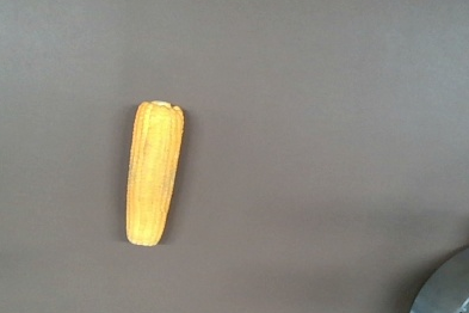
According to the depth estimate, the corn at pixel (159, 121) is 467 mm from the camera.
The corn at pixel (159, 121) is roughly 47 mm across.
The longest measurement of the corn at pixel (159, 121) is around 152 mm.
